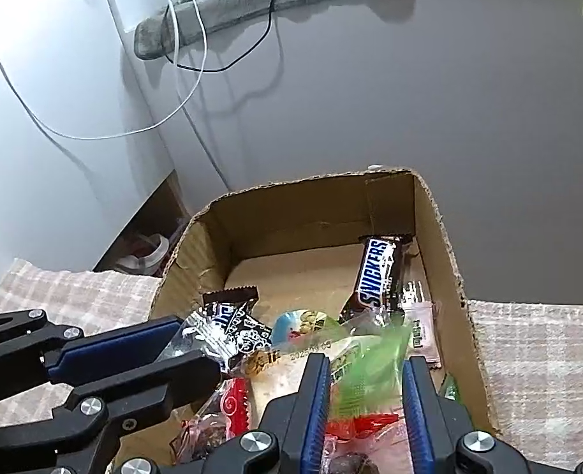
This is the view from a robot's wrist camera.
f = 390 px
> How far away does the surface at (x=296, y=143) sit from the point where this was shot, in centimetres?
Around 65.1 cm.
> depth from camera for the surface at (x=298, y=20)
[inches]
Close to 19.9 in.
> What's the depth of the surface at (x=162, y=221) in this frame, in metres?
It's roughly 0.861 m from the lens.
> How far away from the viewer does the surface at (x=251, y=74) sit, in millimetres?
I'd say 592 mm.
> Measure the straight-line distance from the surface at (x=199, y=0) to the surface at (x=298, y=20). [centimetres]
It comes to 17.4 cm.
